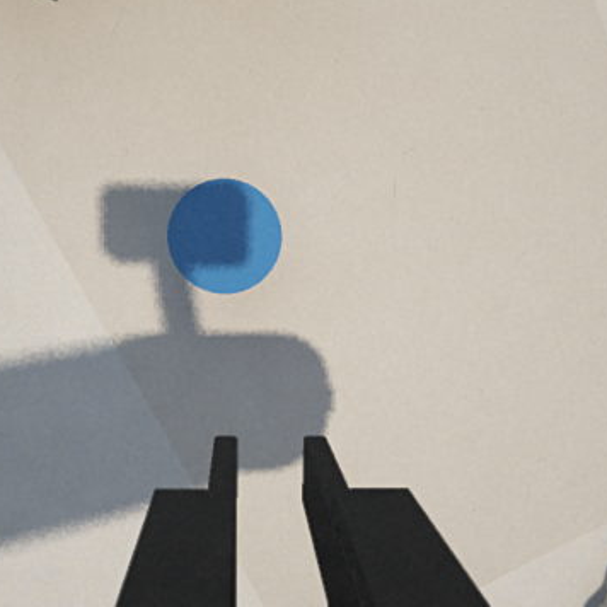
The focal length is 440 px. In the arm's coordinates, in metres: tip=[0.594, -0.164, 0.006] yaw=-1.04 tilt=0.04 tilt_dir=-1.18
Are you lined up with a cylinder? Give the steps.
Cylinder: at (224, 236)
Spot straight below the gripper: (252, 386)
Offset right in the picture ≈ -0.014 m
Offset up in the picture ≈ 0.072 m
Picture right, in the arm's axes = (cos(yaw), sin(yaw)) = (cos(-1.04), sin(-1.04)) = (0.506, -0.862)
Picture up, in the arm's axes = (-sin(yaw), cos(yaw)) = (0.862, 0.506)
Move = offset right · picture right + offset up · picture up = -0.014 · (0.506, -0.862) + 0.072 · (0.862, 0.506) = (0.055, 0.049) m
Target = tip + move = (0.594, -0.164) + (0.055, 0.049) = (0.649, -0.115) m
Distance to move = √(0.055² + 0.049²) = 0.074 m
Lined up (within 0.02 m)? 0.074 ≥ 0.02, so no
